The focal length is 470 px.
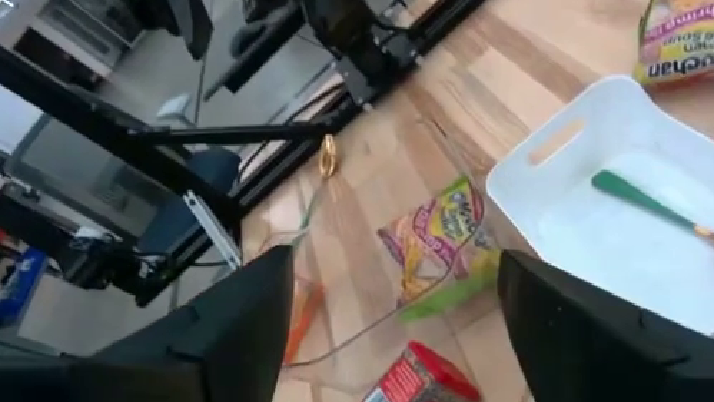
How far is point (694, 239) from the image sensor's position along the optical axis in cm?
33.6

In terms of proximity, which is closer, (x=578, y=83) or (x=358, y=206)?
(x=578, y=83)

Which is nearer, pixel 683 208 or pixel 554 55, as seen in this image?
pixel 683 208

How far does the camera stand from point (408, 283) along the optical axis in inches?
17.09

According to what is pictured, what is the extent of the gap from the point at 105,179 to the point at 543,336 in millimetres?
2270

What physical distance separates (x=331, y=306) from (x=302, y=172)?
286mm

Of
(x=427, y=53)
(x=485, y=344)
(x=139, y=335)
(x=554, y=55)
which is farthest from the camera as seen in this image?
(x=427, y=53)

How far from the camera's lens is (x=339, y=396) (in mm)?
481

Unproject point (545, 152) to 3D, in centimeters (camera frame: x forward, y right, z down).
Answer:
(40.6, 16.5, -4.3)

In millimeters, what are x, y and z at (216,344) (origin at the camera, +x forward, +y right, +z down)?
(63, -19, 19)

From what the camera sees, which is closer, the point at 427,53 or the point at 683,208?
the point at 683,208

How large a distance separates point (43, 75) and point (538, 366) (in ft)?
2.44

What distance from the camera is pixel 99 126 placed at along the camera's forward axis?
2.222 ft

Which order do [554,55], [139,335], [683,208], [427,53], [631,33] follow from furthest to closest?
[427,53] > [554,55] > [631,33] > [683,208] > [139,335]

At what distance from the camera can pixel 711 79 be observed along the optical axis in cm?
39.5

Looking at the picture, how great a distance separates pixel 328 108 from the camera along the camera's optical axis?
0.80 metres

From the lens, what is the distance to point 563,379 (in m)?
0.08

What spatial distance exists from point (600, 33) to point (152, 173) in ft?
2.15

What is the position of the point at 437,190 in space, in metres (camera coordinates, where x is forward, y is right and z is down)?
(0.544, 0.093, -0.012)

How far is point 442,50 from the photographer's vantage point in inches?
27.38

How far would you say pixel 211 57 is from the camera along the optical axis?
4.425ft

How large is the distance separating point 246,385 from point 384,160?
0.58 meters
